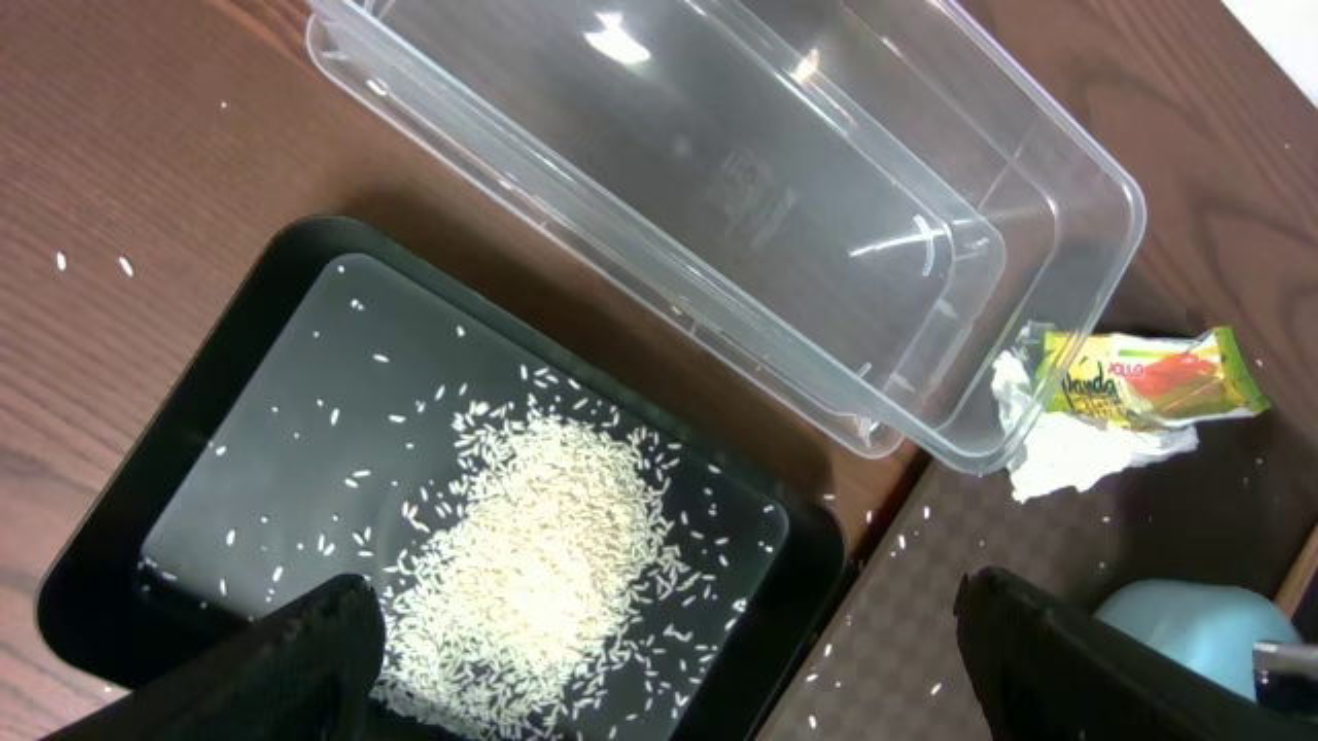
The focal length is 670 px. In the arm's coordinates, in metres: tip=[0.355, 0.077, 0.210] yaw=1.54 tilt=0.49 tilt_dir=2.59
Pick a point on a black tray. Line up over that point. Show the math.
Black tray: at (344, 299)
Where the gripper would land: (537, 429)
Gap right in the image ≈ -0.080 m
Gap up in the image ≈ 0.057 m
Image right, in the arm's axes = (cos(yaw), sin(yaw)) = (cos(1.54), sin(1.54)) = (0.031, 1.000)
Image up, in the arm's axes = (-sin(yaw), cos(yaw)) = (-1.000, 0.031)
Move = gap right × image right + gap up × image up = -0.080 × (0.031, 1.000) + 0.057 × (-1.000, 0.031) = (-0.059, -0.078) m
Target = tip + move = (0.355, 0.077) + (-0.059, -0.078) = (0.296, -0.001) m
Length of the move = √((-0.059)² + (-0.078)²) = 0.098 m
Lined up before moving (within 0.02 m)? 0.098 ≥ 0.02, so no
